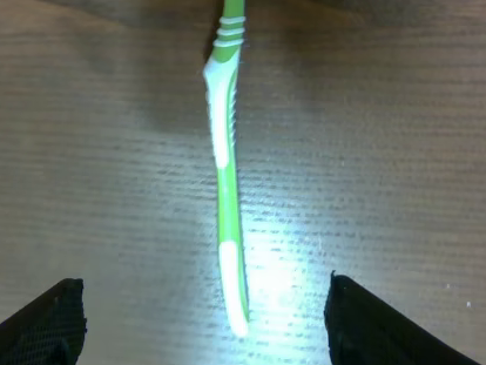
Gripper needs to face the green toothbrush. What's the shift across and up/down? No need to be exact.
9 mm right and 44 mm up
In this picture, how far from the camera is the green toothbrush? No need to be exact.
126 mm
